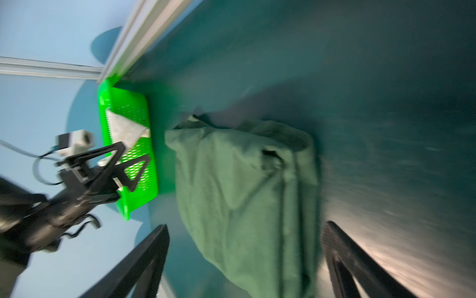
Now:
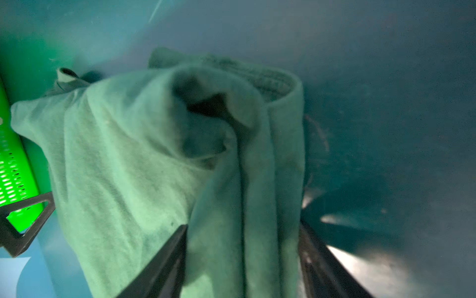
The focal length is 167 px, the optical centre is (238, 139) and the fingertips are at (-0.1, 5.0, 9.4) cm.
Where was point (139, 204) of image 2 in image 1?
[232, 190]
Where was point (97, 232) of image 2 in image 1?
[206, 203]
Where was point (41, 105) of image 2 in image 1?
[183, 133]
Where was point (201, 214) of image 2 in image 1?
[262, 197]
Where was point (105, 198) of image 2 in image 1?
[213, 185]
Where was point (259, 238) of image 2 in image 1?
[289, 210]
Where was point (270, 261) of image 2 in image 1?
[294, 222]
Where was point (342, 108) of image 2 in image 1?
[336, 155]
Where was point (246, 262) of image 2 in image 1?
[282, 222]
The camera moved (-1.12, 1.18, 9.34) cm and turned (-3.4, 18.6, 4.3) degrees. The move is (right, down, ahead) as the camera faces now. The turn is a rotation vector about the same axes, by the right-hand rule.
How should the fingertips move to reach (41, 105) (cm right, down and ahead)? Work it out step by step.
In image 1: (183, 133)
Lens distortion: small
With the camera's turn undone = (183, 133) rotated by (3.4, -18.6, -4.3) degrees = (112, 128)
Parallax in x = 112 - 41 = 71 px
Pixels from centre = 112 - 238 = -126 px
Depth = (focal length * move right - pixels from centre * move ahead) / parallax = (167 * (-1.12) - (-126) * 9.34) / 71 = (-187.04 - (-1176.84)) / 71 = 989.8 / 71 = 13.9 cm
Right of the camera ≈ -16.5 cm
Down from the camera ≈ -2.7 cm
Offset = (right, down, depth) - fingertips = (-16.5, -2.7, 13.9) - (-0.1, 5.0, 9.4) = (-16.4, -7.7, 4.5) cm
Between the fingers? no
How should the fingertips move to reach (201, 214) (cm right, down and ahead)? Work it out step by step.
In image 1: (262, 197)
Lens distortion: small
With the camera's turn undone = (262, 197) rotated by (3.4, -18.6, -4.3) degrees = (211, 186)
Parallax in y = 186 - 214 = -28 px
Pixels from centre = 186 - 139 = 47 px
Depth = (focal length * move down - pixels from centre * move ahead) / parallax = (167 * 1.18 - 47 * 9.34) / (-28) = (197.06 - 438.98) / (-28) = -241.92 / (-28) = 8.6 cm
Right of the camera ≈ -1.9 cm
Down from the camera ≈ 3.6 cm
Offset = (right, down, depth) - fingertips = (-1.9, 3.6, 8.6) - (-0.1, 5.0, 9.4) = (-1.8, -1.4, -0.8) cm
Between the fingers? maybe
